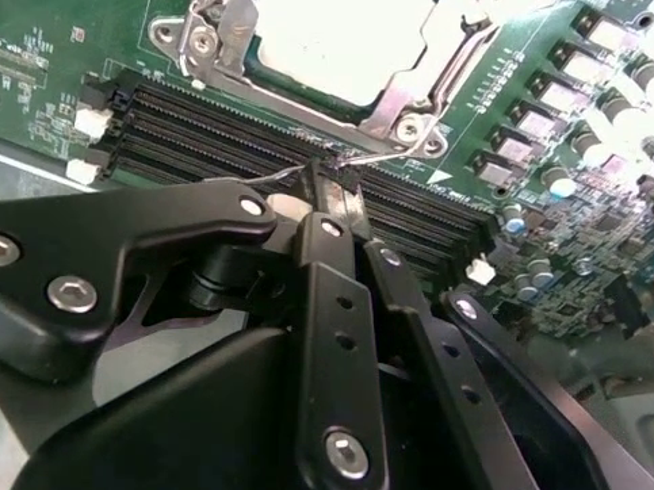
1. How far off is the cpu locking lever @ (374, 156) from whoever took this picture? Use cm.
18.4
2. please estimate depth for pixel (631, 163)
Use cm.
18.7
3. camera to the cpu cover @ (237, 26) distance pls
Use cm.
15.0
4. Now find how far the cpu locking lever @ (374, 156) is from the cpu cover @ (237, 26). Use cm.
6.3
